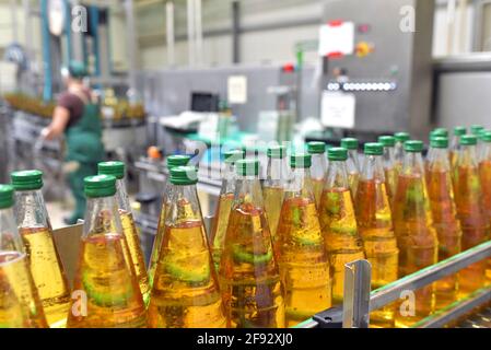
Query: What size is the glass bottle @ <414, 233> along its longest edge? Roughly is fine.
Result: 246 mm.
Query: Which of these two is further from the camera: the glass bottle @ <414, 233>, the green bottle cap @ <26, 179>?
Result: The glass bottle.
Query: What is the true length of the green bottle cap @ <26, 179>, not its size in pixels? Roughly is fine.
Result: 32 mm.
